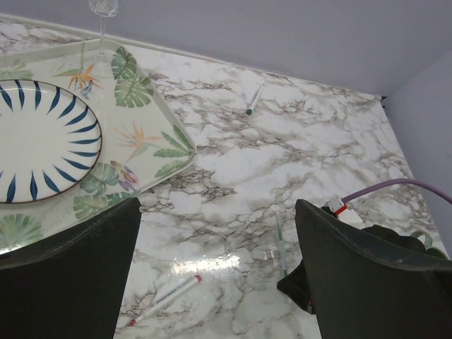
find the forward offset of the tray at [148, 147] from the fingertips along the gripper's pointing direction
(Unit: meters)
That'd be 0.262 metres.
left/right distance from the fingertips to the tray at [148, 147]
(Unit: meters)
From here, 0.132 metres left.
What distance lies between the striped plate at [51, 134] and the tips of the gripper in meters?
I'd put it at 0.382 metres.
